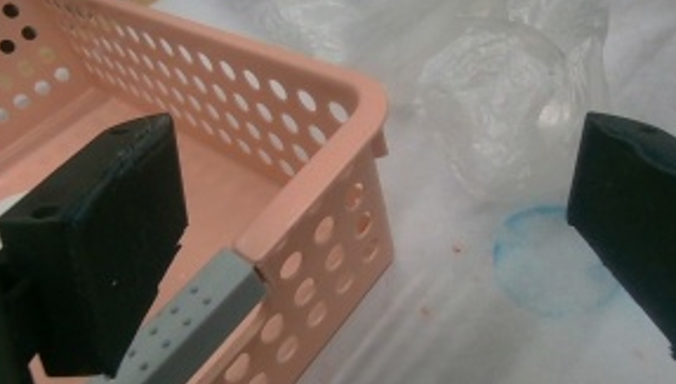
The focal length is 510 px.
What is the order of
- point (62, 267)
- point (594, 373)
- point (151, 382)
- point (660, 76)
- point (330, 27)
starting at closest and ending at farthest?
point (62, 267), point (151, 382), point (594, 373), point (660, 76), point (330, 27)

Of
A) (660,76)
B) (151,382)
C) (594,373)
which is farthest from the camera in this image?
(660,76)

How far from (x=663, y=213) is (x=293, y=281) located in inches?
4.05

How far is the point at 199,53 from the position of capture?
0.214m

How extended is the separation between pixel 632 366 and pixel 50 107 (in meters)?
0.352

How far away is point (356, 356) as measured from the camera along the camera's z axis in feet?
0.615

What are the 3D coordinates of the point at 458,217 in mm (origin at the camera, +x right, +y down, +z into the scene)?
(51, 11, 216)

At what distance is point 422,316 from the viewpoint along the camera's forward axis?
192 mm

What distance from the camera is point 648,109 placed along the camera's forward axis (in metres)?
0.226

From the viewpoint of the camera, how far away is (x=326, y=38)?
324 millimetres

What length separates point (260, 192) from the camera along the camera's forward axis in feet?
0.819

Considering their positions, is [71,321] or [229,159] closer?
[71,321]

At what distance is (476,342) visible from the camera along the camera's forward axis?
0.180m

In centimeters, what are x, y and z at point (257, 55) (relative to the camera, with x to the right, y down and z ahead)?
(-2.9, -5.0, 18.4)

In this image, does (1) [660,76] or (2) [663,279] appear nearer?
(2) [663,279]

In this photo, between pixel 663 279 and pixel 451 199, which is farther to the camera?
pixel 451 199

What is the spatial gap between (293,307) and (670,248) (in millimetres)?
110

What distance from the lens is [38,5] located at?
313 millimetres

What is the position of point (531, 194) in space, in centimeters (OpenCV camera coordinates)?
(8.2, 0.1, 21.4)

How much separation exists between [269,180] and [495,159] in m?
0.107

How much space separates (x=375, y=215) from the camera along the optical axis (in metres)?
0.181

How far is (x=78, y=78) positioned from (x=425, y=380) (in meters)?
0.299
